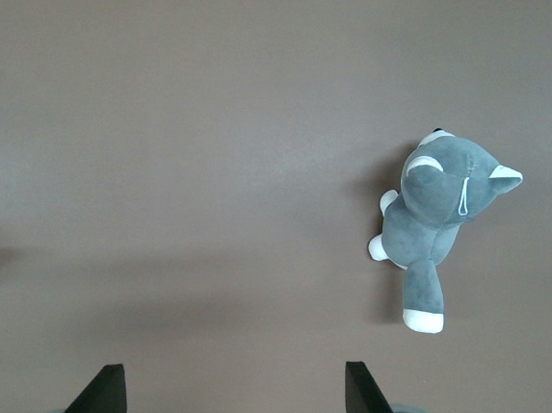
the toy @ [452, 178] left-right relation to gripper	Right.
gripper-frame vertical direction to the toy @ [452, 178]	Up.
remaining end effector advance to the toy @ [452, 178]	29 centimeters.
